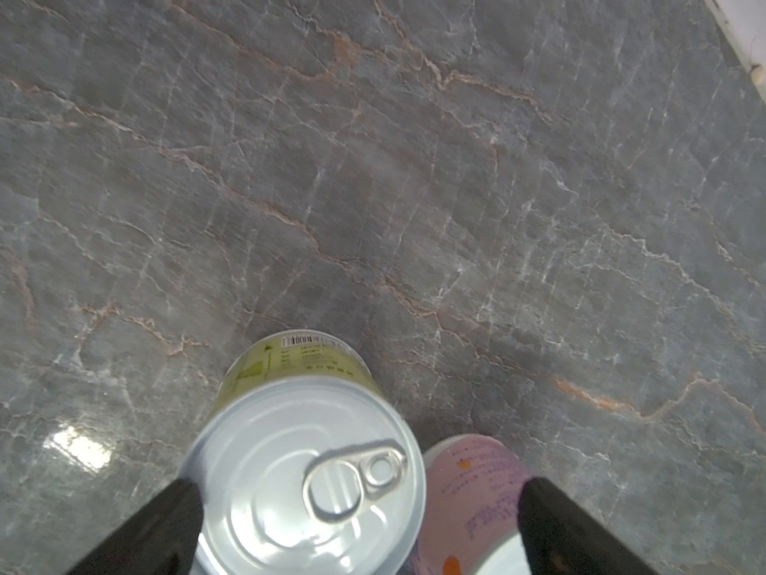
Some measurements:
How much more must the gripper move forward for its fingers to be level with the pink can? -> Around 9 millimetres.
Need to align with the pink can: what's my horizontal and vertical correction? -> 42 millimetres to the right, 44 millimetres down.
